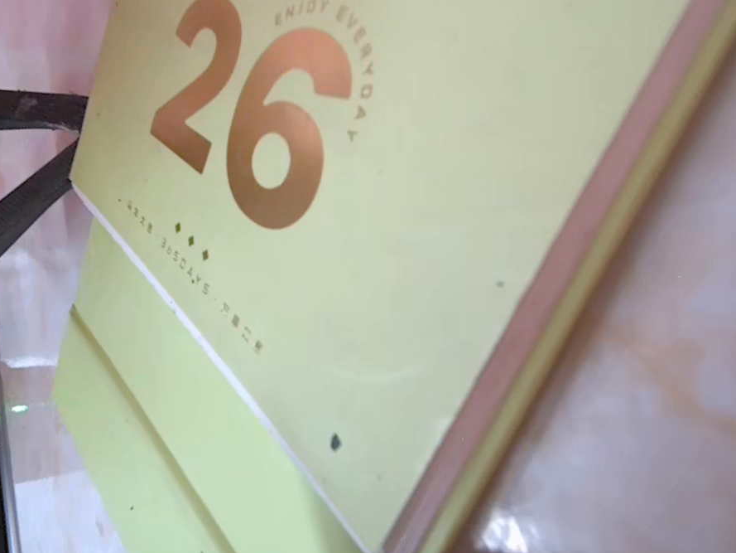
Tell me the depth offset from the spot at pixel (247, 317) to the spot at pixel (50, 176).
5 cm behind.

How far off is the spot at pixel (680, 500) from the spot at pixel (207, 294)?
Straight line: 9 cm.

How much distance separates the camera from the spot at pixel (686, 179)?
Maybe 8 cm.

Which is further into the scene, the spot at pixel (207, 294) or the spot at pixel (480, 246)?
It's the spot at pixel (207, 294).

